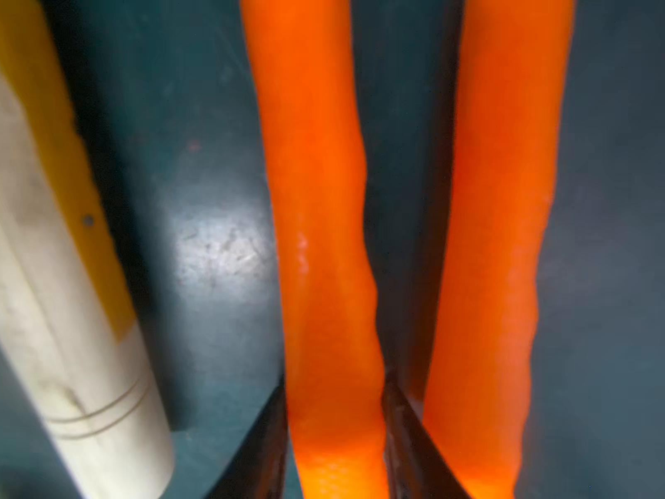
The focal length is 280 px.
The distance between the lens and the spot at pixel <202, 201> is 6.6 centimetres.
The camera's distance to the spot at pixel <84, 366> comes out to 6.0 centimetres.
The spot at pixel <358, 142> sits 5.5 centimetres from the camera.
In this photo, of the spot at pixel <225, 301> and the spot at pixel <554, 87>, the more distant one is the spot at pixel <225, 301>.
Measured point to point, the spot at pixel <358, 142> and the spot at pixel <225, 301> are 5.5 centimetres apart.
